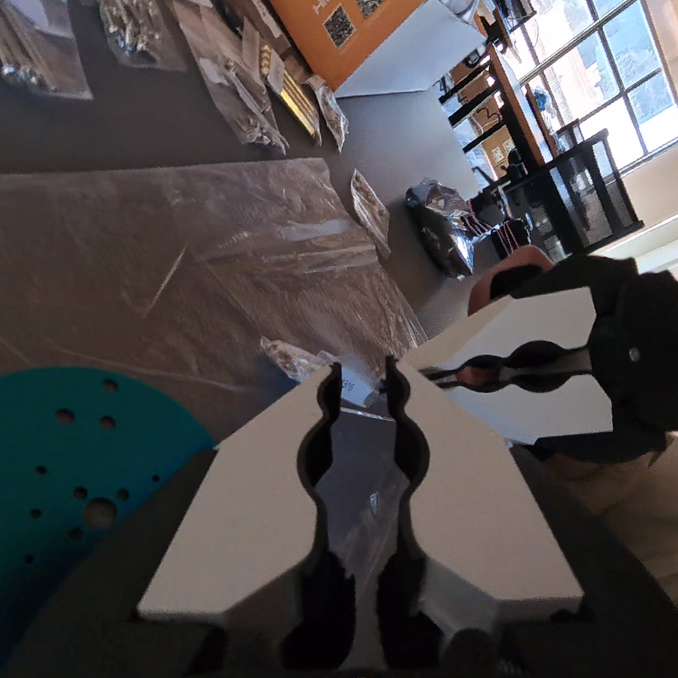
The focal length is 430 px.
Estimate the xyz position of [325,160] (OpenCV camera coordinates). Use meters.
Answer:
(-0.007, -0.107, 0.294)

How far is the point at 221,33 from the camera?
24.9cm

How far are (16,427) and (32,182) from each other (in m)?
0.074

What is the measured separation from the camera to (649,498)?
1.041 feet

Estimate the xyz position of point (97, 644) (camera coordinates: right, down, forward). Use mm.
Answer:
(-33, 42, 56)

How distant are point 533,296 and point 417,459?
0.359 feet

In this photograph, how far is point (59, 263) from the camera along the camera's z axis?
0.442ft

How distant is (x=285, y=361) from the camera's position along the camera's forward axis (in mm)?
176

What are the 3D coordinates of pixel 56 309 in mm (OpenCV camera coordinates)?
(-77, -6, 128)

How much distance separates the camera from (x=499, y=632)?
2.19 inches

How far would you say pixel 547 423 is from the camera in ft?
0.534

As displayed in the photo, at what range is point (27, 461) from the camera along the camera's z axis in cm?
10.4

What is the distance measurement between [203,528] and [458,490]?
48 millimetres

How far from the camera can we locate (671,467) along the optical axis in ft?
1.080

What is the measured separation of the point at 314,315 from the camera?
21.7 centimetres
